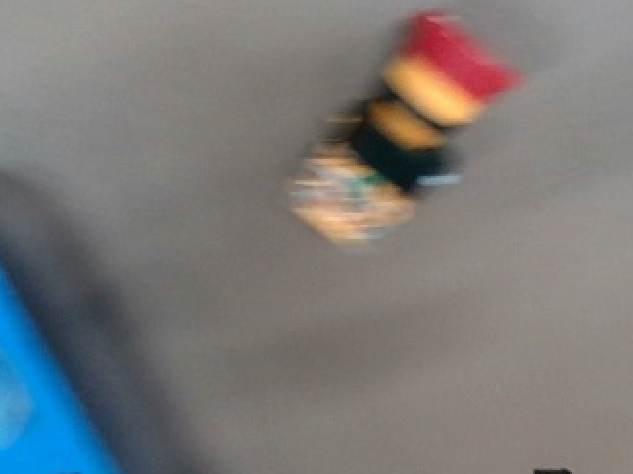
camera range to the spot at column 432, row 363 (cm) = 30
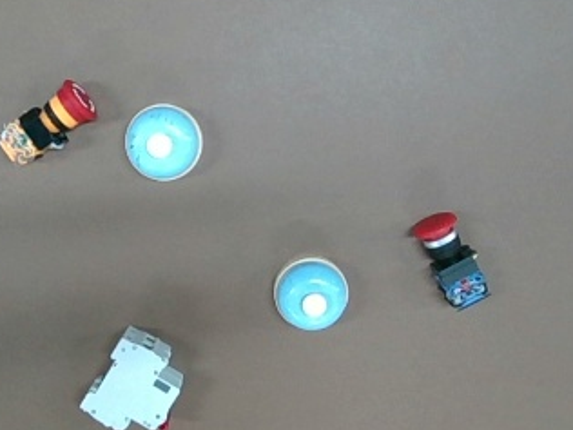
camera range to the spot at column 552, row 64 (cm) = 60
